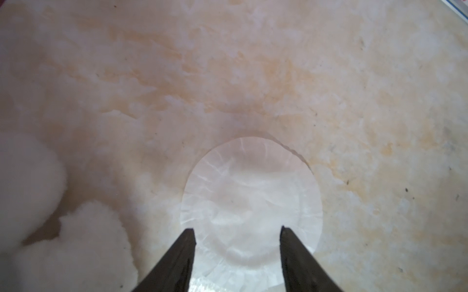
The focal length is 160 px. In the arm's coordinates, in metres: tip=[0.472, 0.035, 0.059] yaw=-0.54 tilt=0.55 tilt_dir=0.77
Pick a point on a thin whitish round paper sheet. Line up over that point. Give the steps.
Thin whitish round paper sheet: pixel (251, 192)
Going straight down, the gripper lands at: (228, 210)
Offset right in the image ≈ 0.020 m
Offset up in the image ≈ 0.014 m
Image right, in the arm's axes = (cos(yaw), sin(yaw)) = (cos(-0.54), sin(-0.54)) = (0.858, -0.514)
Image up, in the arm's axes = (-sin(yaw), cos(yaw)) = (0.514, 0.858)
Move = offset right * image right + offset up * image up = 0.020 * (0.858, -0.514) + 0.014 * (0.514, 0.858) = (0.024, 0.002) m
Goal = tip + move = (0.472, 0.035) + (0.024, 0.002) = (0.496, 0.037) m
Distance to move = sqrt(0.024^2 + 0.002^2) = 0.024 m
Lined up before moving (within 0.02 m)? 0.024 >= 0.02, so no
